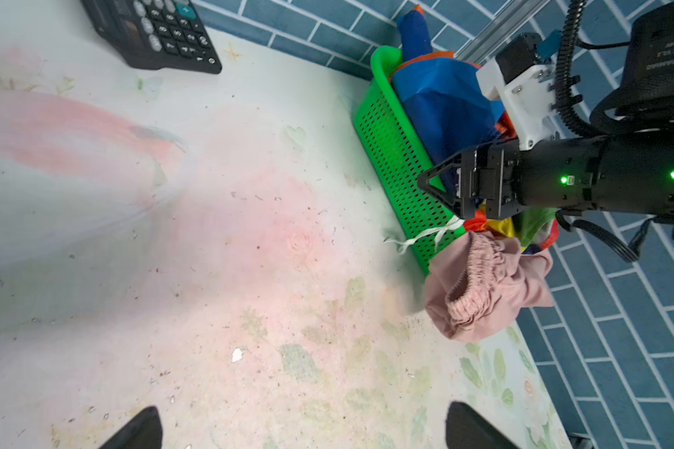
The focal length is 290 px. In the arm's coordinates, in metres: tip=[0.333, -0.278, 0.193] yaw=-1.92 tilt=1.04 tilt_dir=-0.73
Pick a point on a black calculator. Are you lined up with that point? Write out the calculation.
Black calculator: pixel (142, 14)
Where the gripper would land if it went straight down: (178, 410)
Offset right in the picture ~ -0.105 m
Offset up in the picture ~ 0.350 m
Picture right, in the arm's axes = (cos(yaw), sin(yaw)) = (cos(-1.92), sin(-1.92)) = (-0.342, -0.940)
Picture up, in the arm's axes = (-sin(yaw), cos(yaw)) = (0.940, -0.342)
Move = offset right * picture right + offset up * picture up = -0.105 * (-0.342, -0.940) + 0.350 * (0.940, -0.342) = (0.365, -0.021) m
Goal = tip + move = (0.333, -0.278) + (0.365, -0.021) = (0.698, -0.299) m
Length of the move = sqrt(0.365**2 + (-0.021)**2) = 0.366 m
Lined up (within 0.02 m)? 0.366 >= 0.02, so no
